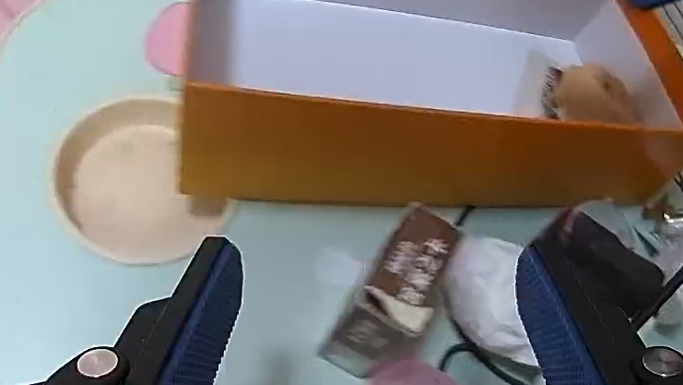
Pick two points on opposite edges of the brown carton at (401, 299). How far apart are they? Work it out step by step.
Real size ≈ 2.2 cm
Opposite edges: (365, 276), (432, 319)
Size in the image = √((432 − 365)² + (319 − 276)²) = 80 px
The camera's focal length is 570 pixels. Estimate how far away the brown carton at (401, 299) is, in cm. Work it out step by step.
Distance = focal length × real size ÷ size in the image = 570 × 2.2 ÷ 80 = 15.7 cm
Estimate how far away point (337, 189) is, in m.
0.22
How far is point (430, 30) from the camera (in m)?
0.31
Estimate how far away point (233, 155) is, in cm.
19.2
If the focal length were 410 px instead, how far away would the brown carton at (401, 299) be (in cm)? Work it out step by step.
Distance = focal length × real size ÷ size in the image = 410 × 2.2 ÷ 80 = 11.3 cm
